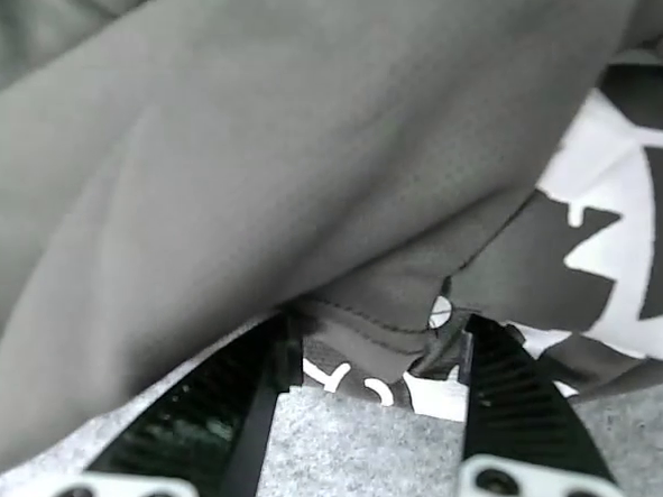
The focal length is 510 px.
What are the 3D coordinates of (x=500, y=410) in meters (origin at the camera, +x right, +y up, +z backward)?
(0.036, -0.034, -0.109)

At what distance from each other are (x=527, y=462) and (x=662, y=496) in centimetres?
9.6

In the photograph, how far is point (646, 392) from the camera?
14.3 cm

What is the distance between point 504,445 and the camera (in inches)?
3.91

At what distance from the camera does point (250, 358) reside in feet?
0.436

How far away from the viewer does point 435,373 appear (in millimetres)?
133

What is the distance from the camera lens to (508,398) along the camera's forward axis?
0.113m

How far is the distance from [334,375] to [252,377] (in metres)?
0.023

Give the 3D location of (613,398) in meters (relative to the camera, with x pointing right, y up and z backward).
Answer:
(0.078, -0.042, -0.144)

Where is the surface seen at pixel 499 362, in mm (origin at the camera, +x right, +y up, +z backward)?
(41, -28, -126)

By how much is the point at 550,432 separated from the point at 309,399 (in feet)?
0.216

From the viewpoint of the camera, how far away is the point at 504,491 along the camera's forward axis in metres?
0.090

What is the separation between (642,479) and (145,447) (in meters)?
0.142

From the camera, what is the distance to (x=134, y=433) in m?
0.105

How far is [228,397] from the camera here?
0.118m

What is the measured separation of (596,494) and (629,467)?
3.24 inches

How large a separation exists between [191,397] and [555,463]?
0.249ft

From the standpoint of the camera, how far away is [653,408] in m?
0.145
